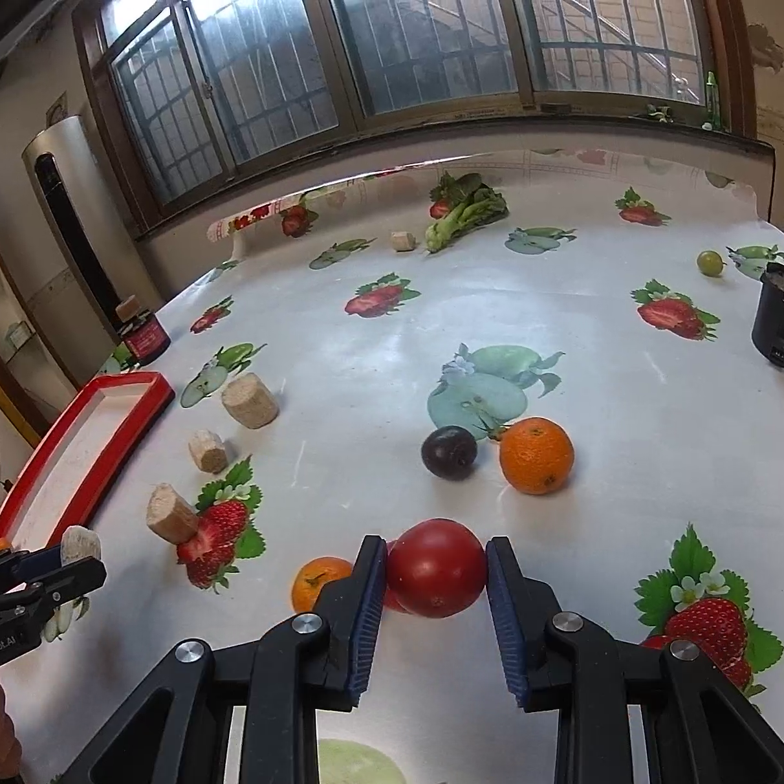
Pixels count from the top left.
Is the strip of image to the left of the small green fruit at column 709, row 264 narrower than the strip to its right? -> No
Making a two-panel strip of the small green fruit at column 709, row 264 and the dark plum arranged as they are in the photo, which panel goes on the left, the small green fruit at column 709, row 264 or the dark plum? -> The dark plum
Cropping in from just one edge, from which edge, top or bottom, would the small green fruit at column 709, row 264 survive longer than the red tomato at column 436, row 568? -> Bottom
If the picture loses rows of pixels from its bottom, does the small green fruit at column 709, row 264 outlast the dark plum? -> Yes
